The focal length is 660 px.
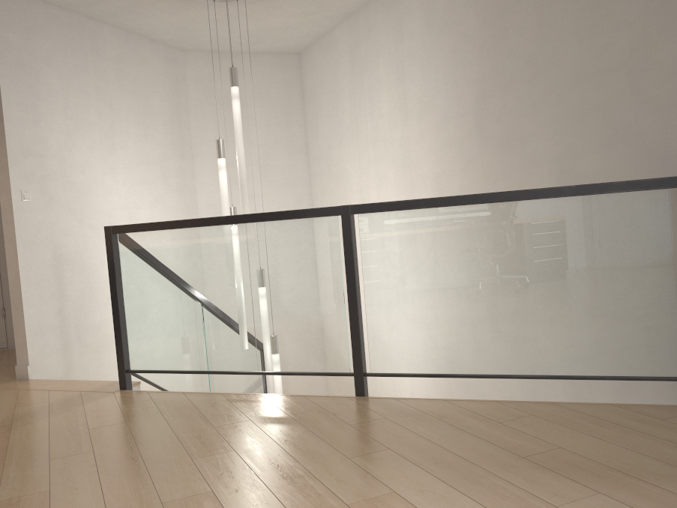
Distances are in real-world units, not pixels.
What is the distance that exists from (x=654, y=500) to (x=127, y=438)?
220cm

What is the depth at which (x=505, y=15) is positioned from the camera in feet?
13.0

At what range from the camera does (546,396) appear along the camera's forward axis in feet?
13.0

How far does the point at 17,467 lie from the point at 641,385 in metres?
2.91

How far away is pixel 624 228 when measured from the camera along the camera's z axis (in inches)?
117

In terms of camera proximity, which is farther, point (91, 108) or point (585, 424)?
point (91, 108)

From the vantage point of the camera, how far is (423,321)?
3.35 m

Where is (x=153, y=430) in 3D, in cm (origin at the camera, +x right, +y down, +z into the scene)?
(-88, 84, 317)

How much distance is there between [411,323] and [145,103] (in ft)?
12.2

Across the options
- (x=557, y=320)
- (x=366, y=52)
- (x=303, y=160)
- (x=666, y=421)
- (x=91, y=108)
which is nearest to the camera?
(x=666, y=421)

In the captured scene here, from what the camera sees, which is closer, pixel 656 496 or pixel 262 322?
pixel 656 496

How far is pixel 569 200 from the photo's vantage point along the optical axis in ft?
10.0

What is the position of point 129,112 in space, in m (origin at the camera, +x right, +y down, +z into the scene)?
(-1.80, -1.22, 5.70)

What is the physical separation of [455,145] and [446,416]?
7.08 ft

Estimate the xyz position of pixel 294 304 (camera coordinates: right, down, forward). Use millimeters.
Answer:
(-240, 274, 3603)

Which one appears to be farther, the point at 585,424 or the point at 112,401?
the point at 112,401

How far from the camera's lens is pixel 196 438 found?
3.00 meters

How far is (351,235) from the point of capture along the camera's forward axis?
3.43m

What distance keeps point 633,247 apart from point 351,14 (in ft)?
12.1

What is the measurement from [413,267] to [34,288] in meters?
2.83

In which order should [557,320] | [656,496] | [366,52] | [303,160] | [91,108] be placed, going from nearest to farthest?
1. [656,496]
2. [557,320]
3. [91,108]
4. [366,52]
5. [303,160]

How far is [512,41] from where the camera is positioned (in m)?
3.93

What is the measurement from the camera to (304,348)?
11.8ft
